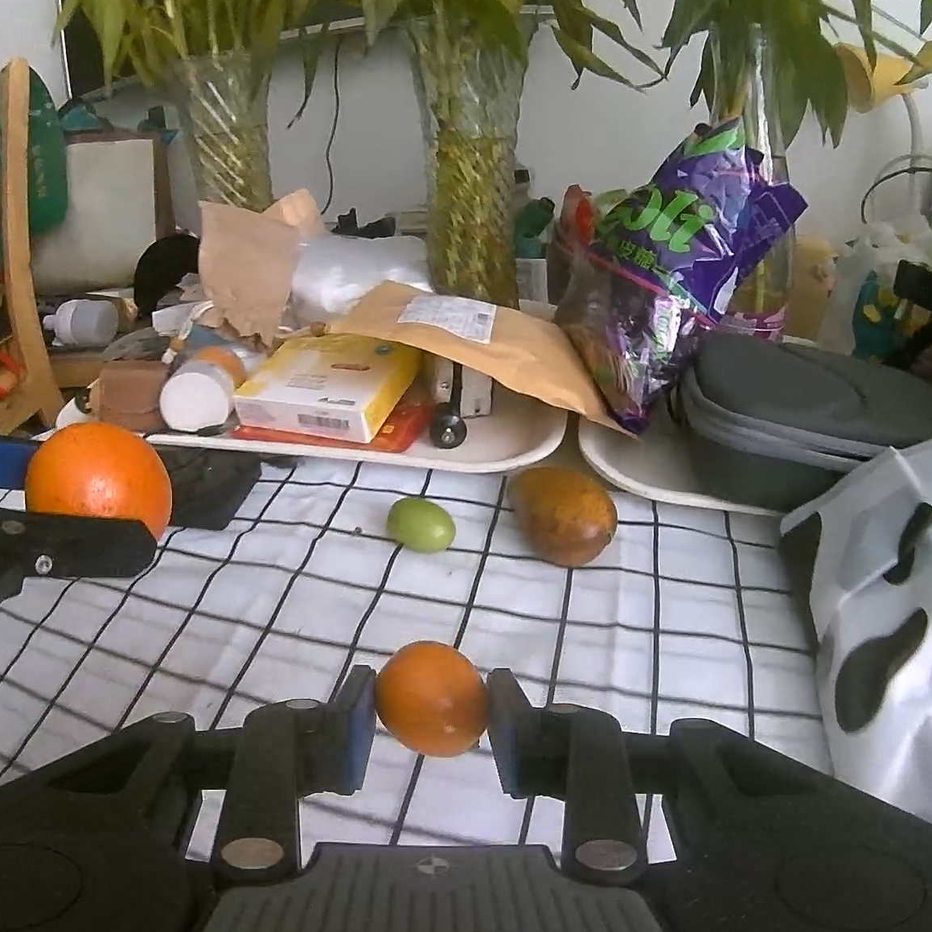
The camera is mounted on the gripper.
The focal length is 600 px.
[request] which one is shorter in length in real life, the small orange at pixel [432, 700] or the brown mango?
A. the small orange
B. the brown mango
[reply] A. the small orange
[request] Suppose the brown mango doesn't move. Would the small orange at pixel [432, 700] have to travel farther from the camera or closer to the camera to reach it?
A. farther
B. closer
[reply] A. farther
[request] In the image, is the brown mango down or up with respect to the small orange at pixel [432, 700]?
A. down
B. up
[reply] B. up
